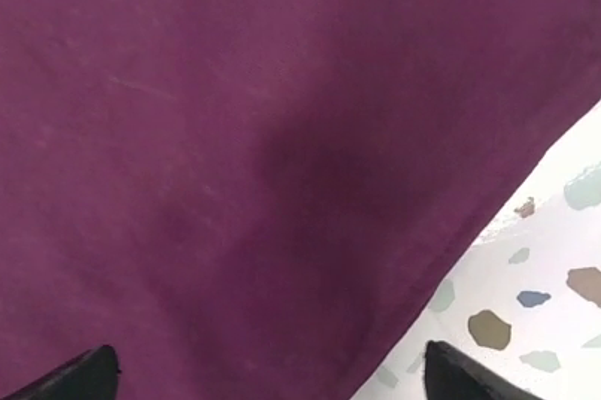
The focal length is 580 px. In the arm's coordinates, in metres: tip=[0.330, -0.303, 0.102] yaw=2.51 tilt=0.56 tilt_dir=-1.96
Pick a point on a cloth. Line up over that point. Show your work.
Cloth: pixel (202, 135)
Spot straight below the gripper: (298, 289)
Gap right in the image ≈ -0.028 m
Gap up in the image ≈ 0.050 m
Image right, in the arm's axes = (cos(yaw), sin(yaw)) = (cos(2.51), sin(2.51)) = (-0.807, 0.590)
Image up, in the arm's axes = (-sin(yaw), cos(yaw)) = (-0.590, -0.807)
Move = gap right × image right + gap up × image up = -0.028 × (-0.807, 0.590) + 0.050 × (-0.590, -0.807) = (-0.007, -0.057) m
Goal = tip + move = (0.330, -0.303) + (-0.007, -0.057) = (0.323, -0.360) m
Distance to move = √((-0.007)² + (-0.057)²) = 0.057 m
Lined up before moving (within 0.02 m)? 0.057 ≥ 0.02, so no
